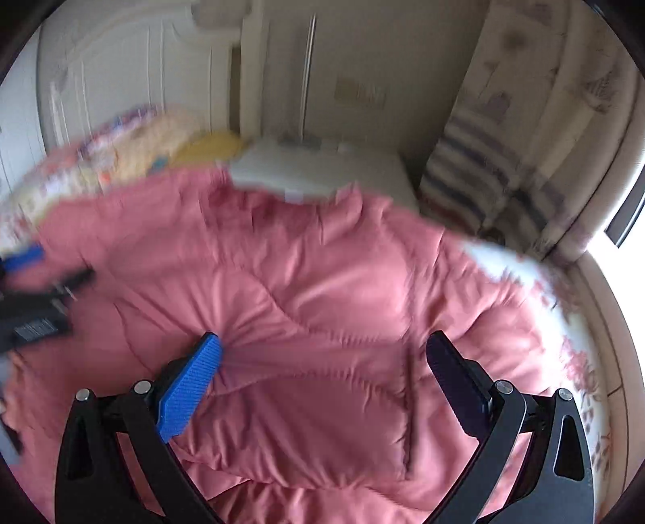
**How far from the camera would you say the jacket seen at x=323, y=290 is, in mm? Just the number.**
148

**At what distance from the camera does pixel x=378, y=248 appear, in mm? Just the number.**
185

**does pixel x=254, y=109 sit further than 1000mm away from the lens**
no

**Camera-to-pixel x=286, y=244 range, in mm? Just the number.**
179

